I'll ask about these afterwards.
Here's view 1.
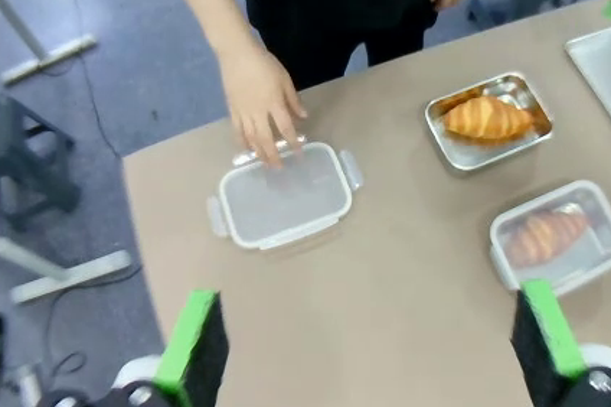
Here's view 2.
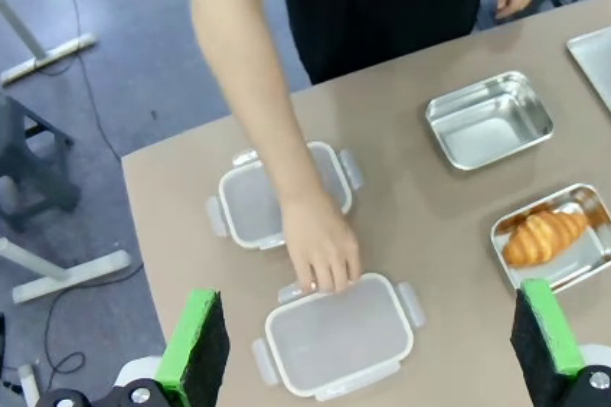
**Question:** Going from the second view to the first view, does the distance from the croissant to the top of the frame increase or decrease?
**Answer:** Decrease.

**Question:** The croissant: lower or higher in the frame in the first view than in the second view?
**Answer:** Higher.

